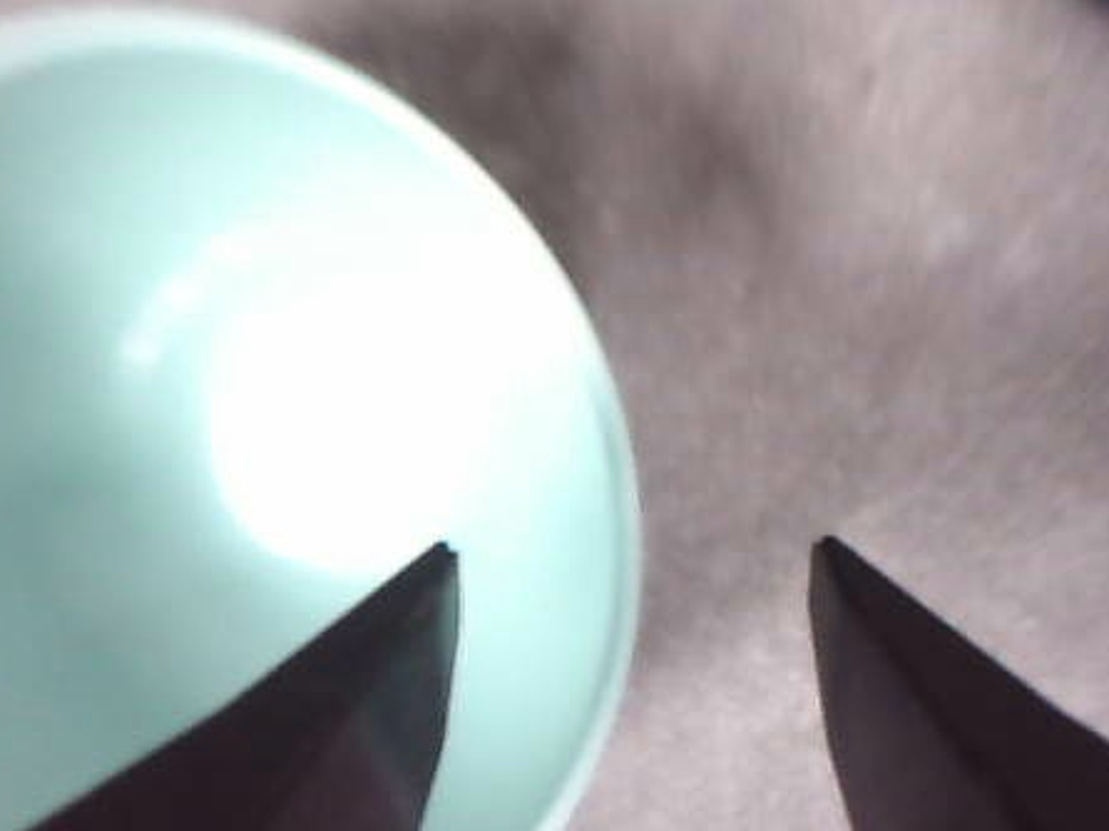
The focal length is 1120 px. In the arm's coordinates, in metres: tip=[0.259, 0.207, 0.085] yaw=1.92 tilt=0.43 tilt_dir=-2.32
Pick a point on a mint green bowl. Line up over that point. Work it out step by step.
Mint green bowl: at (192, 339)
Spot straight below the gripper: (706, 500)
Offset right in the image ≈ -0.082 m
Offset up in the image ≈ 0.024 m
Image right, in the arm's axes = (cos(yaw), sin(yaw)) = (cos(1.92), sin(1.92)) = (-0.342, 0.940)
Image up, in the arm's axes = (-sin(yaw), cos(yaw)) = (-0.940, -0.342)
Move = offset right × image right + offset up × image up = -0.082 × (-0.342, 0.940) + 0.024 × (-0.940, -0.342) = (0.005, -0.085) m
Goal = tip + move = (0.259, 0.207) + (0.005, -0.085) = (0.264, 0.122) m
Distance to move = √(0.005² + (-0.085)²) = 0.085 m
Lined up before moving (within 0.02 m)? 0.085 ≥ 0.02, so no
